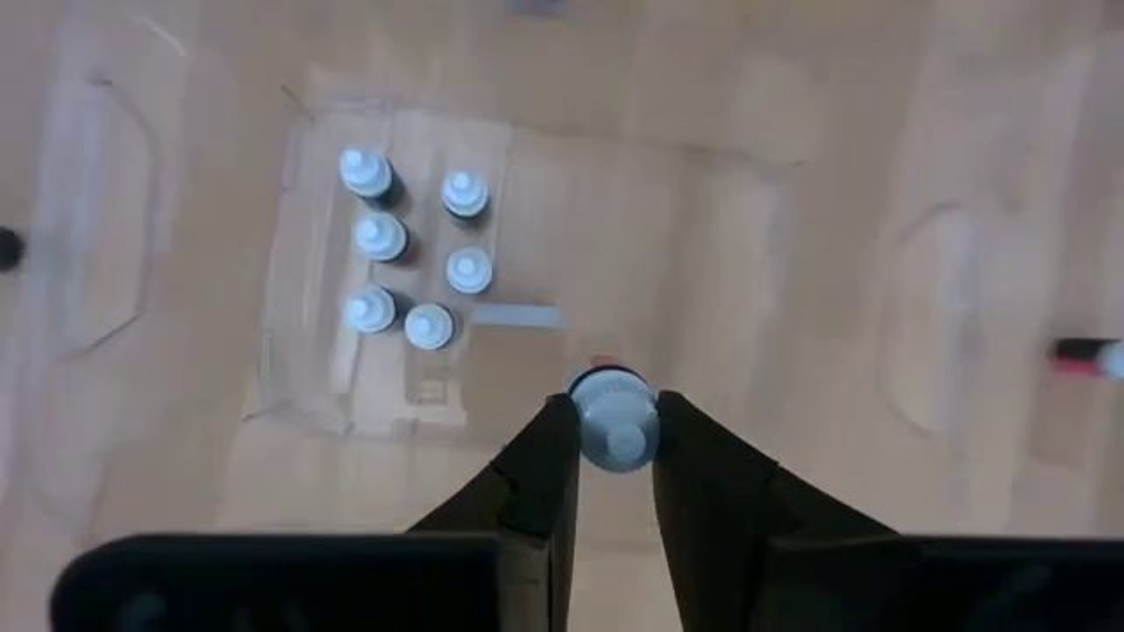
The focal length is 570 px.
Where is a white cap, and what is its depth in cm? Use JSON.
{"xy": [615, 432], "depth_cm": 9.6}
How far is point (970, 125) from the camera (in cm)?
29.0
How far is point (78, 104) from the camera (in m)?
0.242
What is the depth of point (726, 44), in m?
0.276
